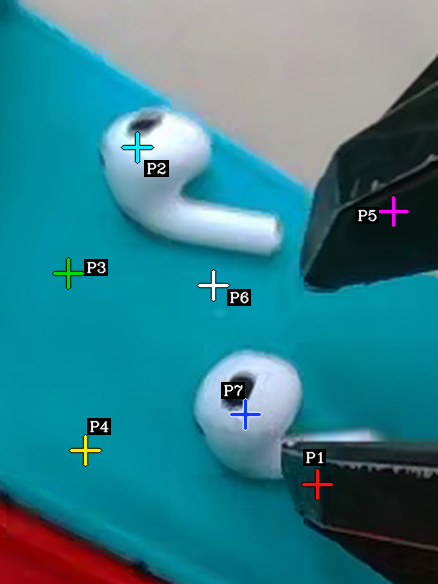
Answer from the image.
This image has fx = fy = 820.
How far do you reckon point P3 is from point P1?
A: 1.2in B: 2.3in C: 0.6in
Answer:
B
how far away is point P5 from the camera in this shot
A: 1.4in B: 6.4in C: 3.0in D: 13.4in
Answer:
C
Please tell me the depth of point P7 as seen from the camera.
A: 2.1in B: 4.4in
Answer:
B
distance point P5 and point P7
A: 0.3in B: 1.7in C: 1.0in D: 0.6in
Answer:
B
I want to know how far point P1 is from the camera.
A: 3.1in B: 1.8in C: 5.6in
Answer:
A
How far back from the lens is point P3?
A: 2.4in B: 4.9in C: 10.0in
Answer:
B
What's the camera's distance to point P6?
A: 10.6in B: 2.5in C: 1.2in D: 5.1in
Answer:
D
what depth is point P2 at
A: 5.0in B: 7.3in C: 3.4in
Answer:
A
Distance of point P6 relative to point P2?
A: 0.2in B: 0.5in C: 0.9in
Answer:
C
